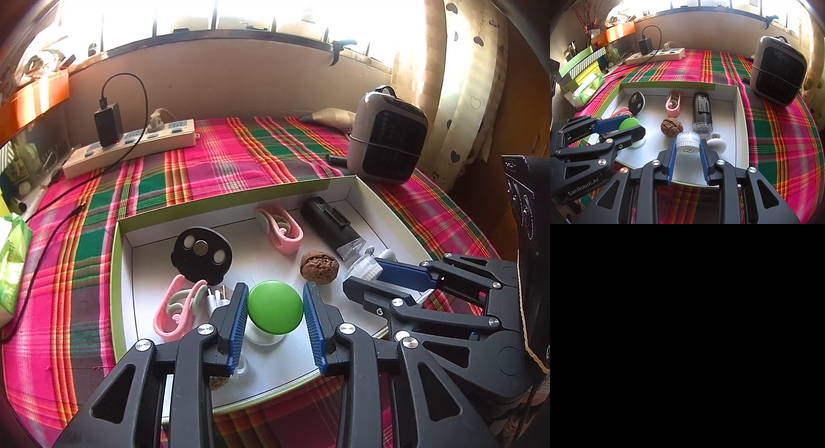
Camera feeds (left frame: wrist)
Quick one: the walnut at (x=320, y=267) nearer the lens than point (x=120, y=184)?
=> yes
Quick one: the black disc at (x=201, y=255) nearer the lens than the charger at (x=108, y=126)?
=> yes
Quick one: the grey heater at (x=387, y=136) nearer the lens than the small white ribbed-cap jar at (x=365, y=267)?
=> no
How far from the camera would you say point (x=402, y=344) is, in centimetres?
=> 6.3 cm
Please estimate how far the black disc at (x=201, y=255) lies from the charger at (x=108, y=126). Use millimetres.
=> 294 mm
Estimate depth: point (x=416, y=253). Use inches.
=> 6.5 in
